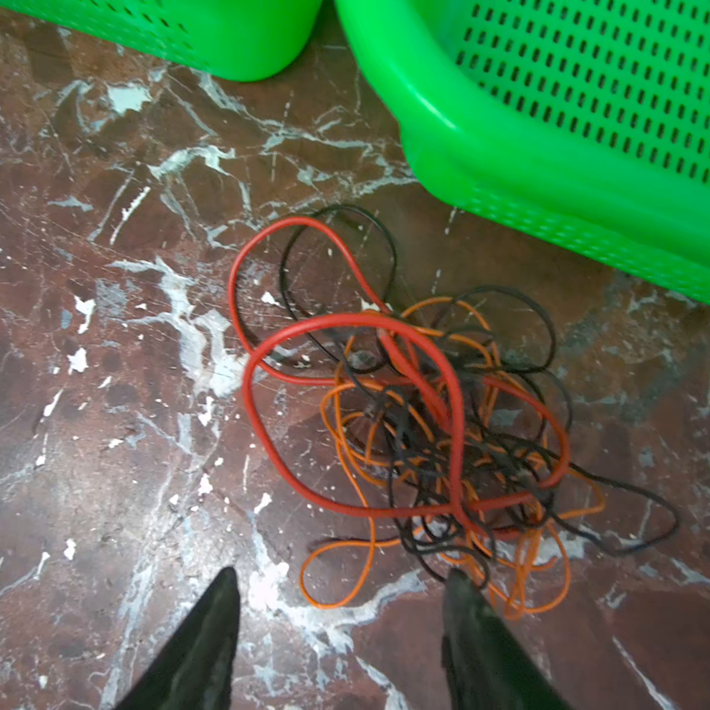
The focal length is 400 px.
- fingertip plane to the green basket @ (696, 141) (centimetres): 14.7
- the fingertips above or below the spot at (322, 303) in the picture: below
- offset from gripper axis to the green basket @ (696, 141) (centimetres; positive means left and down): -17.1, -8.8
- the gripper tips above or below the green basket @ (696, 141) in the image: below
